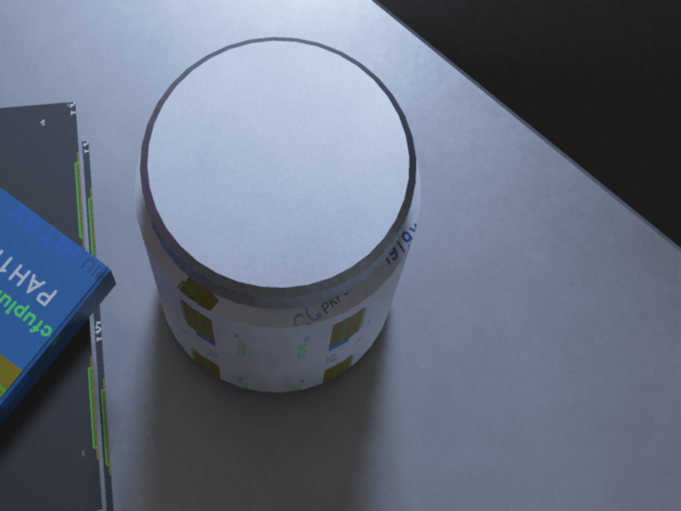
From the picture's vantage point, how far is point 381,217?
0.347m

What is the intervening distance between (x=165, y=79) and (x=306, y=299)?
0.151 m

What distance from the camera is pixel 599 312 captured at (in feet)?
1.501

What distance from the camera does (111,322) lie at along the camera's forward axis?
17.68 inches

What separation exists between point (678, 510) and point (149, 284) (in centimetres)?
17.6

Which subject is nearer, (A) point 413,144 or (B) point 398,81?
(A) point 413,144

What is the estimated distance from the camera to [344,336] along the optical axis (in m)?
0.389

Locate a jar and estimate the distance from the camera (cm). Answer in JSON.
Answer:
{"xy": [277, 210], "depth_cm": 34.6}

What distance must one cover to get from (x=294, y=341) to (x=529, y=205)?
0.122 meters

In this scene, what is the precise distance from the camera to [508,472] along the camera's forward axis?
442 mm

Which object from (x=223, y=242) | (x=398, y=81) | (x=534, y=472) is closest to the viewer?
(x=223, y=242)

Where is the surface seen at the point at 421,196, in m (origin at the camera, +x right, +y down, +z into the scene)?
(0.026, -0.019, 0.465)

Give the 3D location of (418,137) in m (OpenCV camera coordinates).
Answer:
(0.025, -0.038, 0.471)

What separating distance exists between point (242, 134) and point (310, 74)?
0.90 inches

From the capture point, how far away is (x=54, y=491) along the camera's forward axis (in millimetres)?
401

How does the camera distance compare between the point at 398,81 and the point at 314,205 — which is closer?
the point at 314,205

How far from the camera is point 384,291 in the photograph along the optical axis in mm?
376

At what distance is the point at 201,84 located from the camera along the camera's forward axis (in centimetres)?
35.4
